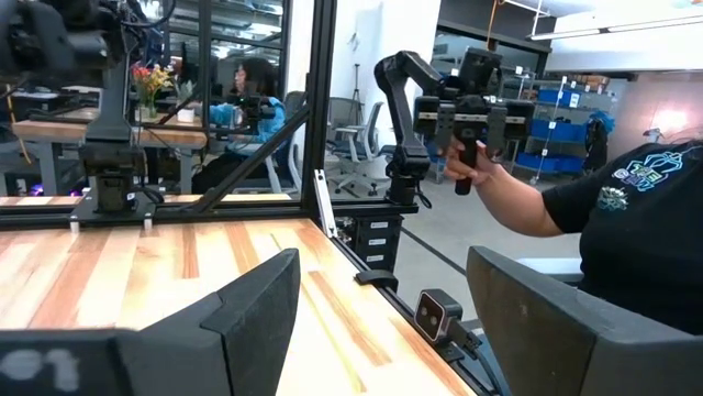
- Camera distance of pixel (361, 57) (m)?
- 4.236 meters
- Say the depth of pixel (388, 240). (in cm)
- 86.4 centimeters
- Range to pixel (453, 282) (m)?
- 2.369 meters
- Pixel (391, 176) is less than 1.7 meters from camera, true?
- Yes
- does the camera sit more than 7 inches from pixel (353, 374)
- Yes
